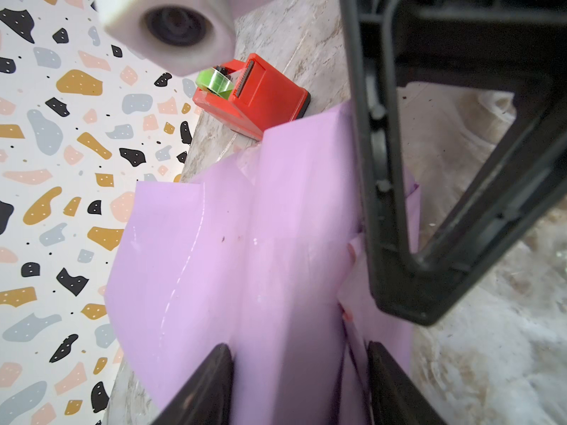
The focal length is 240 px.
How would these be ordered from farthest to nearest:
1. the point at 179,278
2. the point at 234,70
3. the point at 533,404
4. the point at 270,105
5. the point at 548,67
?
the point at 234,70 > the point at 270,105 > the point at 179,278 > the point at 533,404 > the point at 548,67

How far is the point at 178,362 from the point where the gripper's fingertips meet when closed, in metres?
0.06

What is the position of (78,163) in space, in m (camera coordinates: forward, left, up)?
(0.448, 0.353, 0.078)

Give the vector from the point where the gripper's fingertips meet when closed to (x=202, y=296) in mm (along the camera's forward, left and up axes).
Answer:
(33, 47, 15)

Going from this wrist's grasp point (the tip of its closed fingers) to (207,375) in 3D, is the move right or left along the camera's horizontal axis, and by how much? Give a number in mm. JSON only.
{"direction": "left", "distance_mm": 31}

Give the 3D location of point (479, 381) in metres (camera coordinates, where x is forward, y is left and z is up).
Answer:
(0.091, -0.084, -0.067)

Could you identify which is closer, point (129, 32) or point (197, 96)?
point (129, 32)

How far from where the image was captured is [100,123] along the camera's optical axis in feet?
1.55

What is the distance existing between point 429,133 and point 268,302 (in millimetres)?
137

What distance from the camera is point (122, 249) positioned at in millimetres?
192

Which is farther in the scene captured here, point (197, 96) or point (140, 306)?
point (197, 96)

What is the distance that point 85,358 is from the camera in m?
0.43

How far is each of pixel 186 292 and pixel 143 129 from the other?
19.18 inches

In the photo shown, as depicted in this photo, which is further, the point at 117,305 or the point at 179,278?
the point at 117,305

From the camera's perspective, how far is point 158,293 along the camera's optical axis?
0.15 m

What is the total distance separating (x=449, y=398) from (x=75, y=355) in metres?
0.56

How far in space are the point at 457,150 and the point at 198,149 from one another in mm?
440

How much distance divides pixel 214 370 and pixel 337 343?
42 mm

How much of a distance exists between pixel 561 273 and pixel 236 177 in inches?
6.10

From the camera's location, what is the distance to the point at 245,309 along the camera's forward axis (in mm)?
87

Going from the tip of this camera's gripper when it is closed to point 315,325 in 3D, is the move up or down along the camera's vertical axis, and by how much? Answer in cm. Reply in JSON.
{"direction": "up", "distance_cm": 2.4}

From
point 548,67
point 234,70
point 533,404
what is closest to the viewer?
point 548,67

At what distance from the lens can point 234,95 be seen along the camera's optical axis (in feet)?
0.72

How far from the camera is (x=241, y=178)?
14.1 centimetres

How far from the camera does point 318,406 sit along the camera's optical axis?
6.6cm

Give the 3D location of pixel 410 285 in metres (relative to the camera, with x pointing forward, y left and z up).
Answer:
(0.057, -0.033, -0.018)

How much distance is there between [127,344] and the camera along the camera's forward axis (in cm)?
15.0
